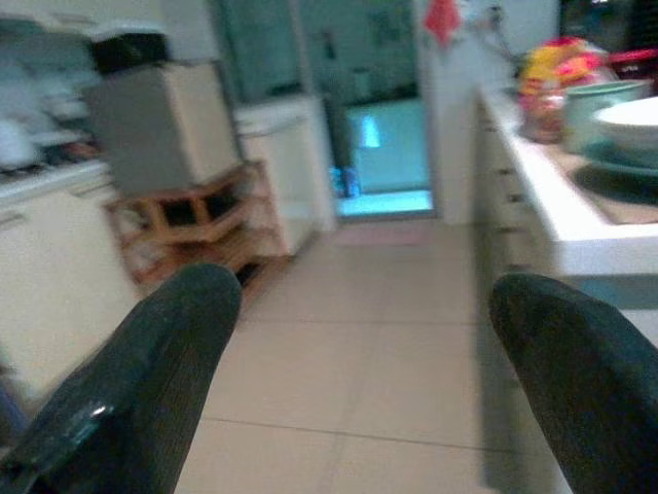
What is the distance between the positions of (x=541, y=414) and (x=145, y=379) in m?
0.074

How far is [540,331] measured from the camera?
0.083 metres

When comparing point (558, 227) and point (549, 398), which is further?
point (558, 227)

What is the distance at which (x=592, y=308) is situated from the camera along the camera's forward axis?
75 mm

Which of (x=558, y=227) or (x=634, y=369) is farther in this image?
(x=558, y=227)

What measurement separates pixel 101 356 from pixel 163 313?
0.012 meters

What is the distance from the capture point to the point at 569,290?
0.083 m

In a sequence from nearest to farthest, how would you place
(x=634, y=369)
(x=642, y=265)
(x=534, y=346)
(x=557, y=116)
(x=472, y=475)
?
(x=634, y=369) < (x=534, y=346) < (x=642, y=265) < (x=557, y=116) < (x=472, y=475)

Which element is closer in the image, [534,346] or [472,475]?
[534,346]

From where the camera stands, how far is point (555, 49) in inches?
26.72

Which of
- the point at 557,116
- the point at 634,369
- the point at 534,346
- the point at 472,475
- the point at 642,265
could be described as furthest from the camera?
the point at 472,475

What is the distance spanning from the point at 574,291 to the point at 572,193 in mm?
462

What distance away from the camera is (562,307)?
0.078 metres

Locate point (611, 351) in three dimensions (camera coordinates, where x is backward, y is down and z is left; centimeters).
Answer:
(-6.7, 1.7, -4.5)

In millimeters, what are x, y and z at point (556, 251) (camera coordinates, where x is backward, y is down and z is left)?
(-396, 5, -212)

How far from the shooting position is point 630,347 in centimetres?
6.7

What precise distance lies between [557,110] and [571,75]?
57mm

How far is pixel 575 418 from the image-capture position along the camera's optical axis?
7.2 cm

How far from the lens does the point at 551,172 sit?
21.91 inches

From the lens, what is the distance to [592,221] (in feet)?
1.332

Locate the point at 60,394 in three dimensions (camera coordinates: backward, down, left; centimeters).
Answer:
(-5.9, 2.1, 3.8)

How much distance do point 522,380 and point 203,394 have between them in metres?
0.067

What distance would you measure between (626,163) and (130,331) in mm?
501
